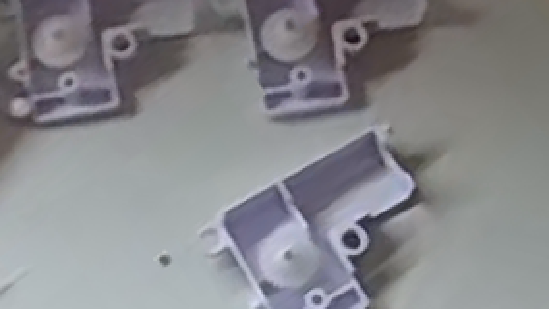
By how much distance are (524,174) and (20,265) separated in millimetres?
125

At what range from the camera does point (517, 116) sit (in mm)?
303

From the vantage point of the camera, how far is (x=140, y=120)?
30.4 cm

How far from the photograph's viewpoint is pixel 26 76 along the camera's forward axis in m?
0.296

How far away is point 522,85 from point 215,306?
0.308ft

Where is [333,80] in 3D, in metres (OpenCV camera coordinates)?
(0.015, -0.019, 0.301)

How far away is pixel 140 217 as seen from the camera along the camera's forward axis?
0.296m

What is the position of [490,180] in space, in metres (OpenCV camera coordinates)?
(0.052, 0.006, 0.299)

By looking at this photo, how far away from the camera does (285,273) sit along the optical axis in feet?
0.915

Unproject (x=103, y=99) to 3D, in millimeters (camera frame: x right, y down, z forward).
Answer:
(-43, -14, 301)

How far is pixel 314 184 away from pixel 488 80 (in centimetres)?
5.2

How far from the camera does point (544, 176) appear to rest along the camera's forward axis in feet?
0.983

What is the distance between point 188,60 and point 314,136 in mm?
38

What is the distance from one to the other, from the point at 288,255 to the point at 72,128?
0.217 ft

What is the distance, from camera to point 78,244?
0.959 ft

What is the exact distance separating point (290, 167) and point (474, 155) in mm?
45

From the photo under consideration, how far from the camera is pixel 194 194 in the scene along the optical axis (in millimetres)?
299

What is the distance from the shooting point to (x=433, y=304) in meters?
0.290
